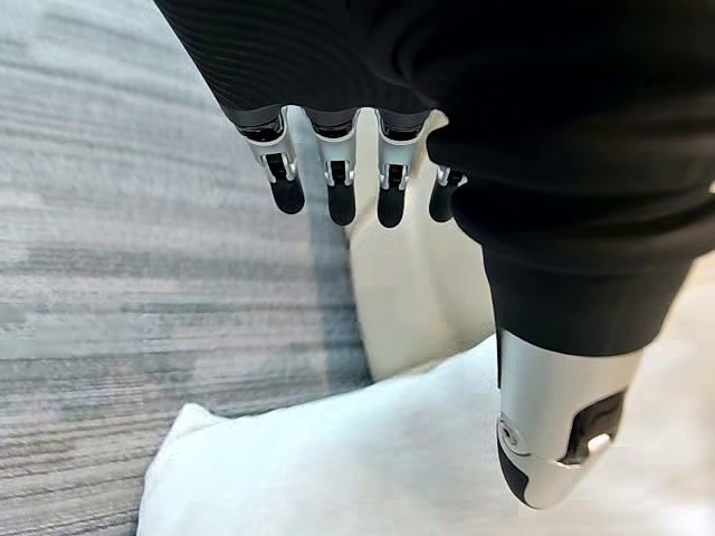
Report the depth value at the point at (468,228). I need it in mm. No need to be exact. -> I'd say 64 millimeters.
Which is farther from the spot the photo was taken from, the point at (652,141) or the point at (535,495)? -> The point at (535,495) lies farther out.
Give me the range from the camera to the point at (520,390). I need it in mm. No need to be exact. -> About 80 millimeters from the camera.
